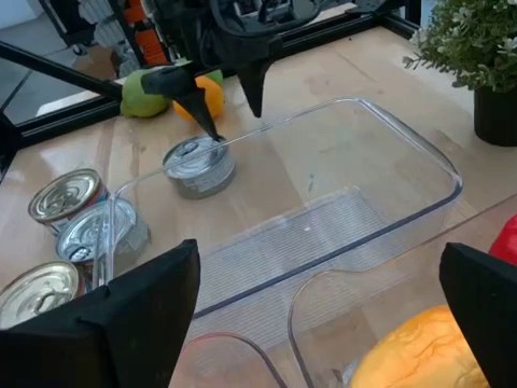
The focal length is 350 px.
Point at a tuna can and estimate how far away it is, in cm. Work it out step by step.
Position in the image: (200, 176)
Endpoints: (171, 181), (228, 153)
Size in pixels = sqrt((228 - 171)^2 + (181 - 153)^2) = 64 px
Real size: about 7.7 cm
Distance from the camera = focal length * real size / size in pixels = 350 * 7.7 / 64 = 42.1 cm
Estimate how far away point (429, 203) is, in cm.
34.0
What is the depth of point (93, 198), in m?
0.398
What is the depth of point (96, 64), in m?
2.648
